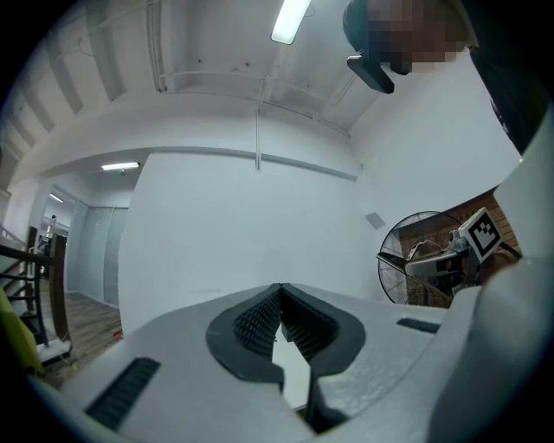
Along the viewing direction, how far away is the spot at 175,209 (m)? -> about 0.790 m
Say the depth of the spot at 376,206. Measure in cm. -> about 130.6 cm
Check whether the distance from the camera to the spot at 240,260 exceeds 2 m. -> no
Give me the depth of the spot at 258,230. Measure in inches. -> about 36.5 in
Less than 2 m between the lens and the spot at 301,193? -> yes
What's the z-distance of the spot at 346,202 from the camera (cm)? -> about 130.6 cm
